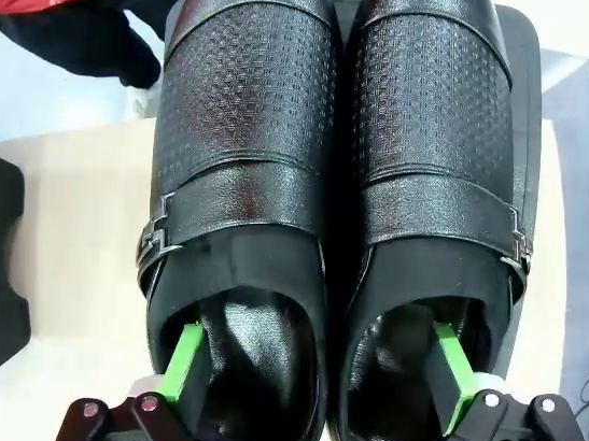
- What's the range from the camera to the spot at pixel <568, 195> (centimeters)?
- About 106.6 cm
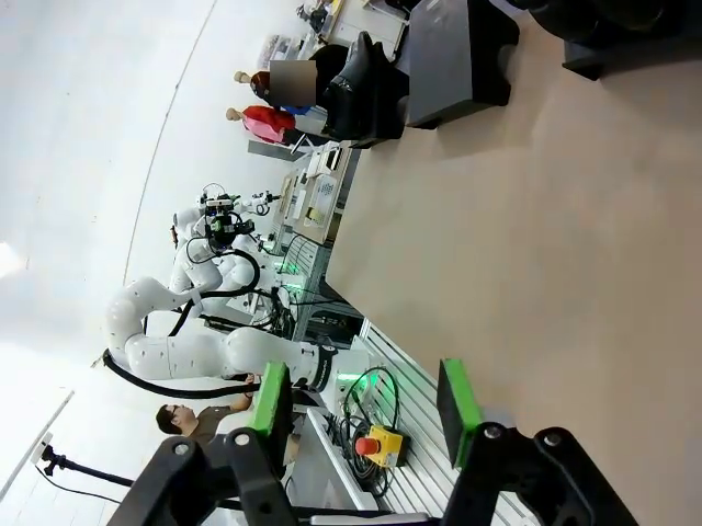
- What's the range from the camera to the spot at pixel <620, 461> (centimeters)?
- About 23.7 cm
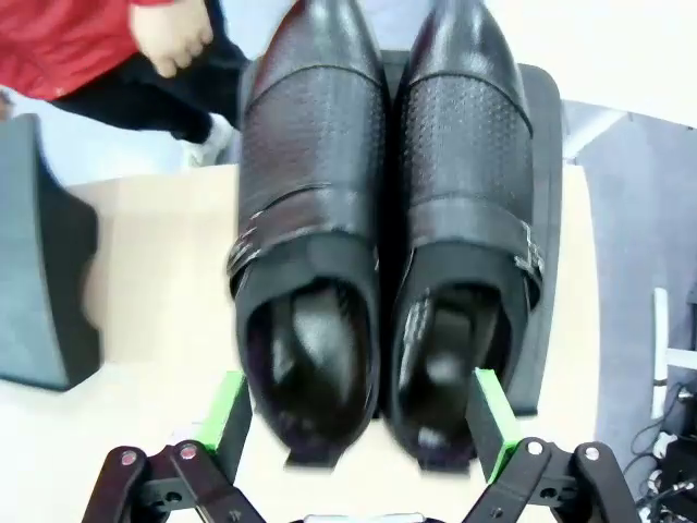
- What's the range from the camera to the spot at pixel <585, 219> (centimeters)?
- About 32.8 cm
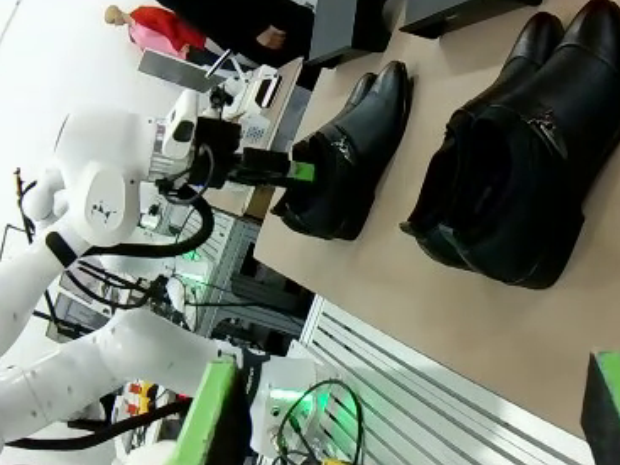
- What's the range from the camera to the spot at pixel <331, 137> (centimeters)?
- About 83.5 cm
